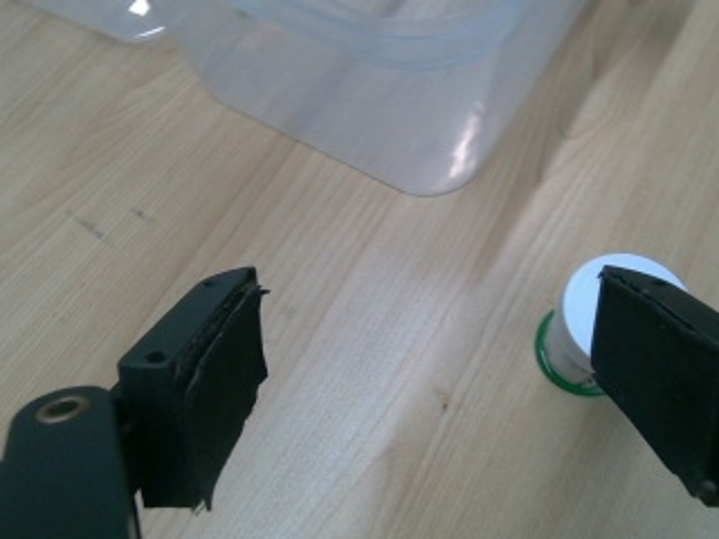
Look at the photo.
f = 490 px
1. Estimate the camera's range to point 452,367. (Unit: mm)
Looks like 205 mm.
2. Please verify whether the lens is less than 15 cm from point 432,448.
No
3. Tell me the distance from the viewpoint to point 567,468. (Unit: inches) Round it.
Somewhere near 7 in.
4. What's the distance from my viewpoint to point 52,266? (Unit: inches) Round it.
Depth: 10 in.
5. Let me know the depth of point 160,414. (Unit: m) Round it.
0.07 m from the camera.
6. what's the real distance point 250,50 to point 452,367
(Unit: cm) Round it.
My estimate is 16 cm.
